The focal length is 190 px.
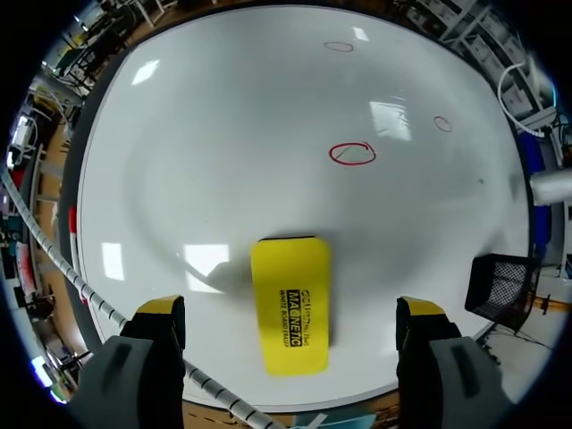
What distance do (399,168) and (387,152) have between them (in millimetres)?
19

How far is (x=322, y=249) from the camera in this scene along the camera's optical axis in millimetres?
114

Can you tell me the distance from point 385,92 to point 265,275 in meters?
0.213

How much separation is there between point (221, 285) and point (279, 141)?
125mm

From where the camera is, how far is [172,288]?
0.441ft

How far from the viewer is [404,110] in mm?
151

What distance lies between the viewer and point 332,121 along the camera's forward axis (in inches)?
5.79

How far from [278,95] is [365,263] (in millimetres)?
167

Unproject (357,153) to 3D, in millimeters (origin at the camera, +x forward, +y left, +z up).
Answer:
(146, -56, 56)

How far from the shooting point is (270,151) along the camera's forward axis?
144mm

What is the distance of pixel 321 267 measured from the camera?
0.113 meters

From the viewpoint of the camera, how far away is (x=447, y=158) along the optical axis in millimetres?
150

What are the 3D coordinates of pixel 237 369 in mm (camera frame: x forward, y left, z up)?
(132, 51, -144)

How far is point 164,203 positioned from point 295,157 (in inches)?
4.70

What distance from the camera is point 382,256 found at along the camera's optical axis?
14.2cm

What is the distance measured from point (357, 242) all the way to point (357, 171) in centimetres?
5.8

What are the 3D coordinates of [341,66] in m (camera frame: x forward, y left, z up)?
(0.152, -0.057, 0.168)

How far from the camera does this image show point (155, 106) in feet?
0.470
